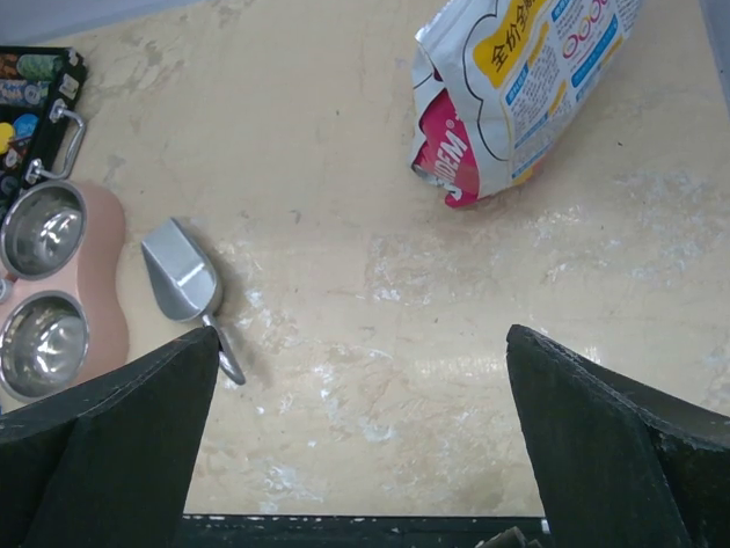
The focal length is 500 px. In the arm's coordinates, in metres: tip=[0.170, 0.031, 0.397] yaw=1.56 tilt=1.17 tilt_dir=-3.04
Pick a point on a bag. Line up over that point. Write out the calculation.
Bag: pixel (516, 50)
Spot straight below the gripper: (465, 429)
Error right in the picture ≈ 0.070 m
Error up in the picture ≈ 0.237 m
Picture right, in the arm's axes = (cos(yaw), sin(yaw)) = (cos(1.56), sin(1.56)) = (0.011, 1.000)
Picture up, in the arm's axes = (-sin(yaw), cos(yaw)) = (-1.000, 0.011)
Move = error right × picture right + error up × picture up = 0.070 × (0.011, 1.000) + 0.237 × (-1.000, 0.011) = (-0.236, 0.073) m
Target = tip + move = (0.170, 0.031) + (-0.236, 0.073) = (-0.066, 0.104) m
Length of the move = √((-0.236)² + 0.073²) = 0.247 m
Lined up before the move (within 0.02 m)? 0.247 ≥ 0.02, so no
